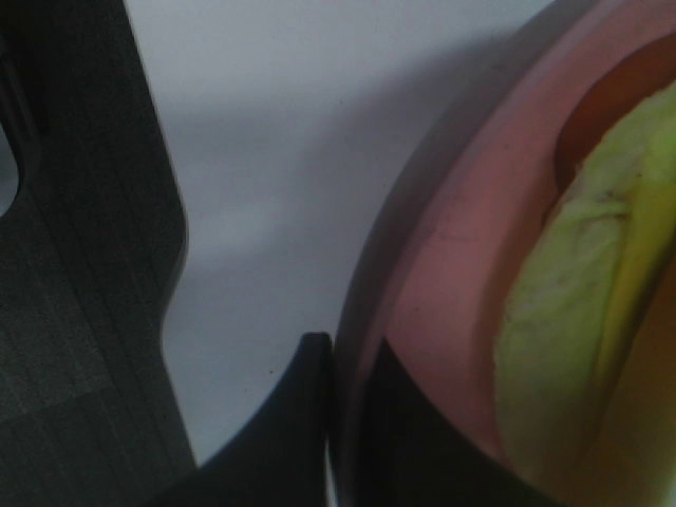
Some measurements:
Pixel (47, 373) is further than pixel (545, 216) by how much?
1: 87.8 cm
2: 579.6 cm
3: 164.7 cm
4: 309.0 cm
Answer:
1
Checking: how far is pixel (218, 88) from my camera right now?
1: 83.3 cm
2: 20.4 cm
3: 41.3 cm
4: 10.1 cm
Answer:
2
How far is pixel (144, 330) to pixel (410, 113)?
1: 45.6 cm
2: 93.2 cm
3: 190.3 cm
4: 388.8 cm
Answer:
2
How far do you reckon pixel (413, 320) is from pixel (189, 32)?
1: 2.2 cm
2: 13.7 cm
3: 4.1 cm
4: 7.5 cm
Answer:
2
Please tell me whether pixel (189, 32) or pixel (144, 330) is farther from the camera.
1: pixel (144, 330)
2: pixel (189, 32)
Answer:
1
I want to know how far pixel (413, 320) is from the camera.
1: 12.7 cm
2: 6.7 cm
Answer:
1
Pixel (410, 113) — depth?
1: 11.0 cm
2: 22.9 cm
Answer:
2
